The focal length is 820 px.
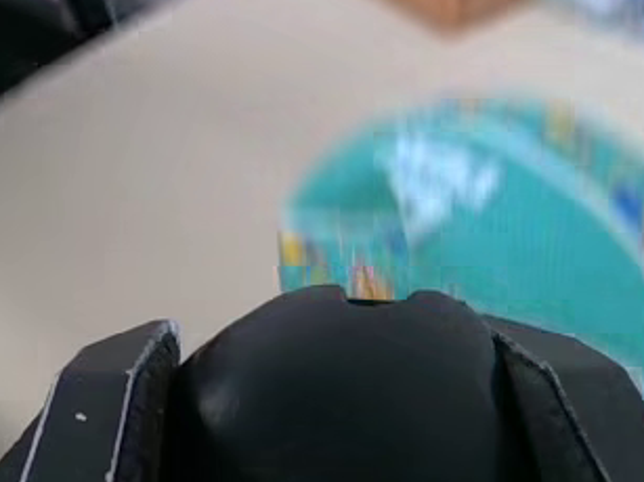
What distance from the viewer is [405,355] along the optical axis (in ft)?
0.265

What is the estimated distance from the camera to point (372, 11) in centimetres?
72.3

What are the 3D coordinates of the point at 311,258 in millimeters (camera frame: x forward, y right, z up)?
(362, -5, -8)

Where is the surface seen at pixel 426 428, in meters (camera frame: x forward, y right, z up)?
(0.074, 0.009, -0.017)

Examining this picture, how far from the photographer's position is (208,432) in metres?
0.076

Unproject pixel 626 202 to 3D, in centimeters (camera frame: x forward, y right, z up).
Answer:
(29.3, 10.3, 1.3)

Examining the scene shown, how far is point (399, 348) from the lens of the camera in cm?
8.2

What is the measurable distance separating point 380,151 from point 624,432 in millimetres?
273

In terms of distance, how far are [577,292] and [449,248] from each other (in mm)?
52

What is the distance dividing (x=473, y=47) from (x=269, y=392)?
60.6 cm

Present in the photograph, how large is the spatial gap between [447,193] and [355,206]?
46mm

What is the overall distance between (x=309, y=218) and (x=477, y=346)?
0.279 meters

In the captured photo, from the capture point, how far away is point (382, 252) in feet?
1.143

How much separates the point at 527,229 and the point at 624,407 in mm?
235

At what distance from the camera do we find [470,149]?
0.310m

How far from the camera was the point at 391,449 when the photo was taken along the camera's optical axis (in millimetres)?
72

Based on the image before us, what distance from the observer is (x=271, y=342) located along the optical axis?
0.083m

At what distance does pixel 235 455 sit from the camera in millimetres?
73
